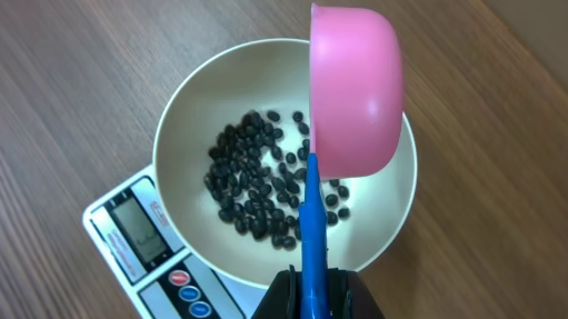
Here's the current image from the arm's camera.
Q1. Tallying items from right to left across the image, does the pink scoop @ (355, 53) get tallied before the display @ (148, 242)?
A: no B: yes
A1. B

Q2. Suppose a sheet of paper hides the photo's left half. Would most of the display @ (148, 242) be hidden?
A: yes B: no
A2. A

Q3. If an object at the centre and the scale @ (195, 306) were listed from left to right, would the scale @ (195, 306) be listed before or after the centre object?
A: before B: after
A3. A

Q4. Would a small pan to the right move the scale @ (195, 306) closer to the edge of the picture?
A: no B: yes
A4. B

